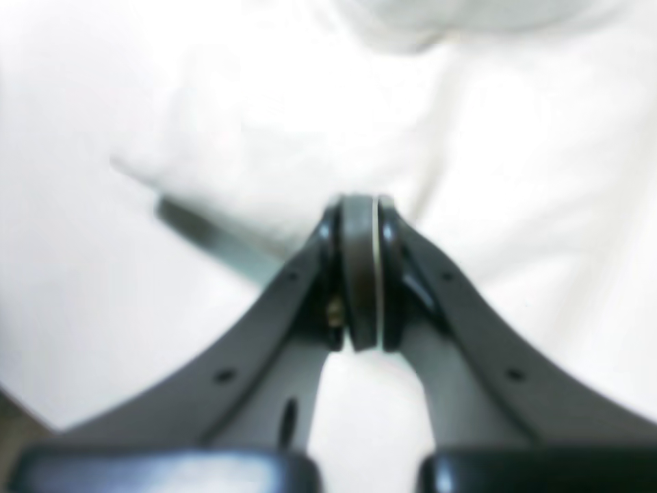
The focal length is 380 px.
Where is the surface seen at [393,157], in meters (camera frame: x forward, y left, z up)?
(0.192, -0.034, 0.046)

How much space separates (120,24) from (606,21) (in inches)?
10.55

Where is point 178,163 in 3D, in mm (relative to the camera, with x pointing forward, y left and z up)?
(217, 81, 45)

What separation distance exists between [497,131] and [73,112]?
0.774 ft

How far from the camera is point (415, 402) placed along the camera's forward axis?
179 mm

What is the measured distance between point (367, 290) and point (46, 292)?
0.697 feet

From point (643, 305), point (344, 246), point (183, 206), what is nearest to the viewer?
point (344, 246)

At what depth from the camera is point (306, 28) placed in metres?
0.21

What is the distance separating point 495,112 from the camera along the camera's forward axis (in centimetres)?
18.3

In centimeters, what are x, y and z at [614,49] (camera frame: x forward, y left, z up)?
(17.7, -14.9, 10.3)

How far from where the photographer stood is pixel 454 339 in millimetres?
65

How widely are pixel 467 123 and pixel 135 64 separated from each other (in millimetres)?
188

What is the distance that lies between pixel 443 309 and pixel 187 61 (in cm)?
21.2

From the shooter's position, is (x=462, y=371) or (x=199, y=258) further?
(x=199, y=258)

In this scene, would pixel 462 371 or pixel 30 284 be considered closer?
pixel 462 371

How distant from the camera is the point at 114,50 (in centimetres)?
22.9

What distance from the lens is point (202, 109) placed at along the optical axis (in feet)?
0.71

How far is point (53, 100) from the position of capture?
235 millimetres

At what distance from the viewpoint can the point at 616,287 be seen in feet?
0.55

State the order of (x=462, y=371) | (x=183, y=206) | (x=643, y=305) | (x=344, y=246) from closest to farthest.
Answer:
(x=462, y=371)
(x=344, y=246)
(x=643, y=305)
(x=183, y=206)

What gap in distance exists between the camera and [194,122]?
0.709 feet

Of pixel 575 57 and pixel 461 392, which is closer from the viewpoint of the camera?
pixel 461 392

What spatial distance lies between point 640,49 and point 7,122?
353 mm
